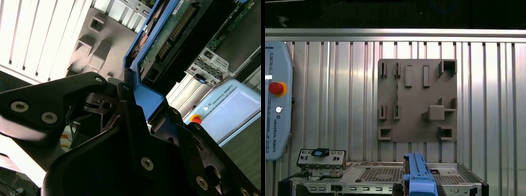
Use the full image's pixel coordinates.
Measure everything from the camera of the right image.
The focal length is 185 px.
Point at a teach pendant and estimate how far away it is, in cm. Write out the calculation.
Pixel: (271, 103)
Opposite edges: (275, 41), (275, 160)
Span in the image = 160 − 41 = 119 px
True span ≈ 29.2 cm
Depth = focal length × true span ÷ span in the image = 185 × 29.2 ÷ 119 = 45.4 cm
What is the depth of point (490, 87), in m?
0.494
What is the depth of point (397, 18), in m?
1.345
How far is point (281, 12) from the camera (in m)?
1.305
